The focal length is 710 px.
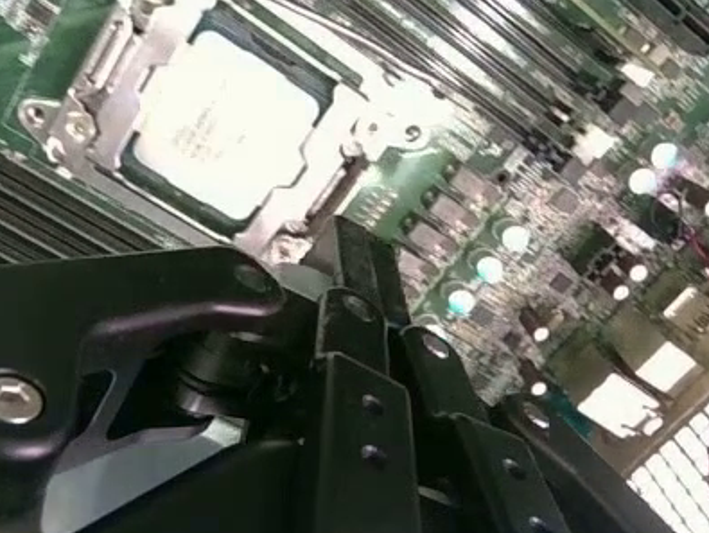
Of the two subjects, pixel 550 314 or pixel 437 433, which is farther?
pixel 550 314

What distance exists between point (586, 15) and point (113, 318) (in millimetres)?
173

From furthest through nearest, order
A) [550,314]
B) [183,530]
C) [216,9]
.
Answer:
[550,314]
[216,9]
[183,530]

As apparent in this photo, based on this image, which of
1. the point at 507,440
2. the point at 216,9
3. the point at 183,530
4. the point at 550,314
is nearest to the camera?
the point at 183,530

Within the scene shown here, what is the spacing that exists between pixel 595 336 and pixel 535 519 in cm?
18.0

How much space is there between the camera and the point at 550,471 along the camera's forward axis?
0.109 meters

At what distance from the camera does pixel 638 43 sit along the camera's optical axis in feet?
0.702

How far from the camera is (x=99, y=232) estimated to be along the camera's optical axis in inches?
8.57

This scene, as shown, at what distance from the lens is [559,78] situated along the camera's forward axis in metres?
0.212

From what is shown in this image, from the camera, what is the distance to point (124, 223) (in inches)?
8.60

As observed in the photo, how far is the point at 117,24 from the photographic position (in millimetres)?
190

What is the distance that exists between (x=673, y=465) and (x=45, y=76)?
0.222m

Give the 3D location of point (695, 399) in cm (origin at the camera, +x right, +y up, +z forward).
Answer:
(10.7, -4.2, 22.9)

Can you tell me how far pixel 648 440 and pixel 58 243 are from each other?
20.0 centimetres

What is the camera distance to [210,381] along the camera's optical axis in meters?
0.107

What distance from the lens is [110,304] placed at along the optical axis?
8.8cm

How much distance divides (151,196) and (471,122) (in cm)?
9.9

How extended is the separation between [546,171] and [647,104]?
0.034m

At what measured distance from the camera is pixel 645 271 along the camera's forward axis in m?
0.234

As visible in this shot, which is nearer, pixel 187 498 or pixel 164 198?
pixel 187 498

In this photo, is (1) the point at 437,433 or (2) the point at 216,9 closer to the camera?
(1) the point at 437,433

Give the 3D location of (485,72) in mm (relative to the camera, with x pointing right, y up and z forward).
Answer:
(38, 56, 212)

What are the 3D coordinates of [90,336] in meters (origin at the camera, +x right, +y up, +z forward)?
(-0.031, -0.008, 0.082)
